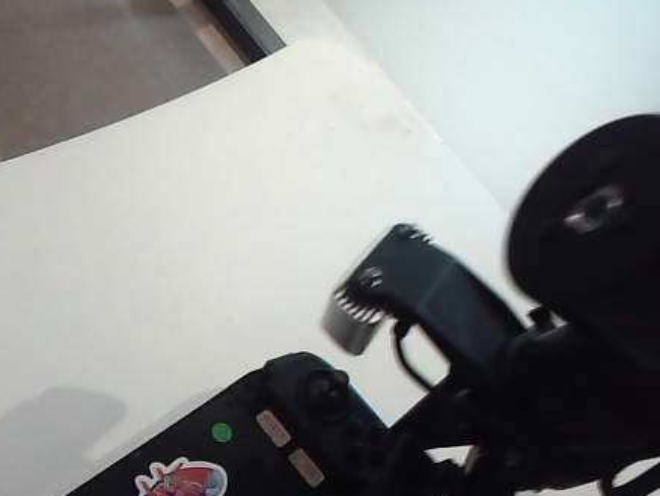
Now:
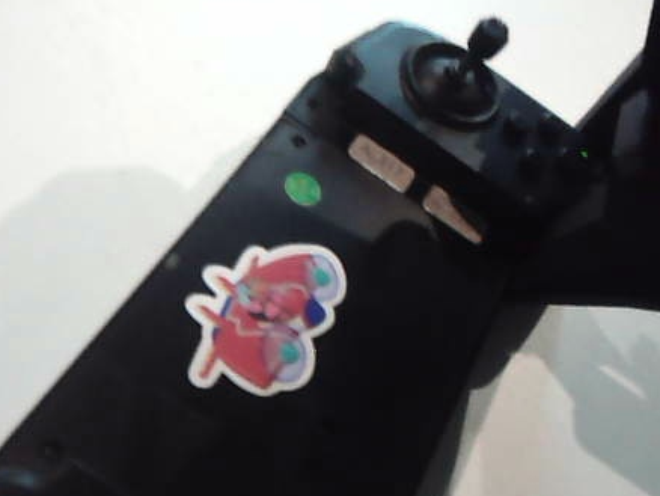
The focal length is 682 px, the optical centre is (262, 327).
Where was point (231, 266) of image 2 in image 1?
[166, 464]
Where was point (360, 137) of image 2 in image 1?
[266, 411]
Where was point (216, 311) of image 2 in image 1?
[149, 486]
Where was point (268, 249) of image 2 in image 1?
[190, 460]
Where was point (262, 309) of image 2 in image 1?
[174, 492]
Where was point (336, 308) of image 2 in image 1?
out of view
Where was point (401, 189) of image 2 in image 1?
[279, 445]
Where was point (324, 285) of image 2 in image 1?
[213, 487]
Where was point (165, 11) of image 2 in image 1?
[189, 311]
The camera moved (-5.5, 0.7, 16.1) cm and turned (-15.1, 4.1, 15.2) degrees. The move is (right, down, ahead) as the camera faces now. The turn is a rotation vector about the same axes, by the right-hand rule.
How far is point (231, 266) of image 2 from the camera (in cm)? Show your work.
In image 1: (166, 464)
Lens distortion: small
Corrected for the turn = (166, 464) rotated by (15.1, -4.1, -15.2) degrees = (134, 311)
Shift in x = 134 - 231 = -97 px
Pixels from centre = 134 - 262 = -128 px
Depth = (focal length · move right - pixels from centre · move ahead) / shift = (682 · (-5.5) - (-128) · 16.1) / (-97) = (-3751 - (-2060.8)) / (-97) = -1690.2 / (-97) = 17.4 cm
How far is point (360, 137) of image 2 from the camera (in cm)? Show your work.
In image 1: (266, 411)
Lens distortion: small
Corrected for the turn = (266, 411) rotated by (15.1, -4.1, -15.2) degrees = (215, 235)
Shift in x = 215 - 360 = -145 px
Pixels from centre = 215 - 262 = -47 px
Depth = (focal length · move right - pixels from centre · move ahead) / shift = (682 · (-5.5) - (-47) · 16.1) / (-145) = (-3751 - (-756.7)) / (-145) = -2994.3 / (-145) = 20.7 cm
